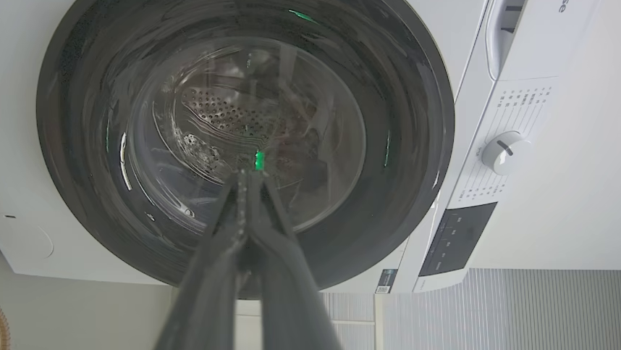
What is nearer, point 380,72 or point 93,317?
point 380,72

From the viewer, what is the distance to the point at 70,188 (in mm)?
426

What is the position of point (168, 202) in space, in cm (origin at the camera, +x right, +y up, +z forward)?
(-20.8, -4.1, 49.8)

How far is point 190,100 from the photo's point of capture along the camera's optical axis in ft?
1.51

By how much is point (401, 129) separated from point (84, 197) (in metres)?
0.41

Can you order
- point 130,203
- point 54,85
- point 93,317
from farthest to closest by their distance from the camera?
1. point 93,317
2. point 130,203
3. point 54,85

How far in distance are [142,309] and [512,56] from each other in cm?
130.0

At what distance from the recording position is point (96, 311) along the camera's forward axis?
916mm

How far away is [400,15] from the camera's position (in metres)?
0.35

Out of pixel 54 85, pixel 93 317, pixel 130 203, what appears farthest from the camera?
pixel 93 317

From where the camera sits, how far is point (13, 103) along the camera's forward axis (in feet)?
1.31

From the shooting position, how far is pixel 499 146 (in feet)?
1.67

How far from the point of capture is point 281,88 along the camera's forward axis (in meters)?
0.46

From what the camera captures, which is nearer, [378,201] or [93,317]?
[378,201]

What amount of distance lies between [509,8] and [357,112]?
0.20 meters

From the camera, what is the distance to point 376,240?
506 millimetres

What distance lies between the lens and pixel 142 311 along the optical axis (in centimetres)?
121.3

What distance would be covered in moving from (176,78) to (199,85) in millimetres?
36

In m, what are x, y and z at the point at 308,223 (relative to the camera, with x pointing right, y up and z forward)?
(-0.004, -0.072, 0.539)

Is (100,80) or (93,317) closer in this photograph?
(100,80)

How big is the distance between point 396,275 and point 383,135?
31.8 cm

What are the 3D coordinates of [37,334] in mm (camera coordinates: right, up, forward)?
(-585, -349, 685)

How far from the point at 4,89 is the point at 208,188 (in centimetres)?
30.4
